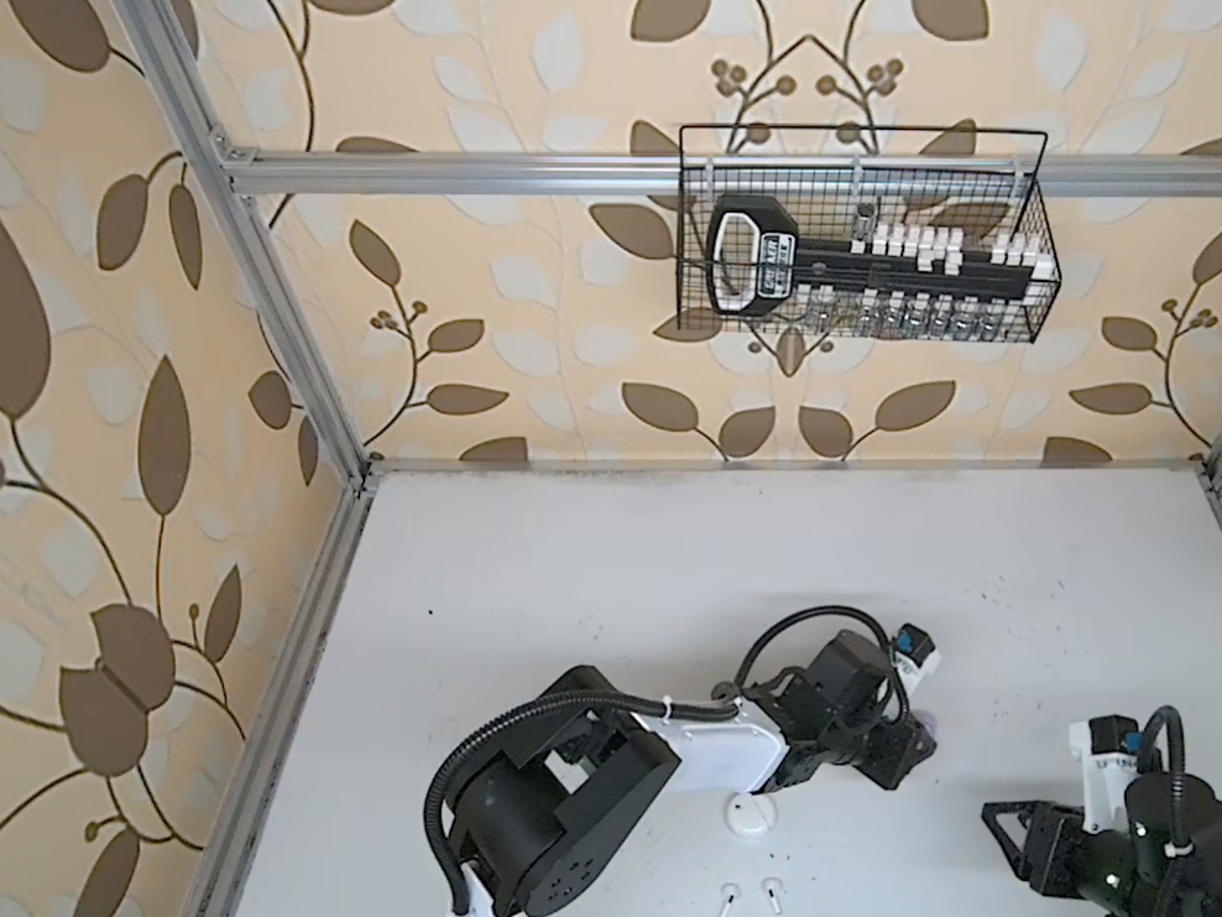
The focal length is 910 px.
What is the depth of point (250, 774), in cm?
100.2
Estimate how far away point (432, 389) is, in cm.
117.3
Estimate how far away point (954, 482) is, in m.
1.22
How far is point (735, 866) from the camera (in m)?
0.89
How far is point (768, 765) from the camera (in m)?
0.70
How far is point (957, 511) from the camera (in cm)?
121.1
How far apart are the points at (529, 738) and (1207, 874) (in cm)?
43.7
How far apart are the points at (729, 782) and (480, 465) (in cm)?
72.8
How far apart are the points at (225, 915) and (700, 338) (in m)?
0.80
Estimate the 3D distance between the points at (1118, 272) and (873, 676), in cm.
59.2
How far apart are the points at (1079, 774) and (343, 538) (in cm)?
95.5
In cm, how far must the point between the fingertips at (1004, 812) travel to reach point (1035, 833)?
8.7
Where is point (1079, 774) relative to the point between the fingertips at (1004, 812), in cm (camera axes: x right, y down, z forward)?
3.4, -5.3, -8.2
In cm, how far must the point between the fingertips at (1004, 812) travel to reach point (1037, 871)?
10.8
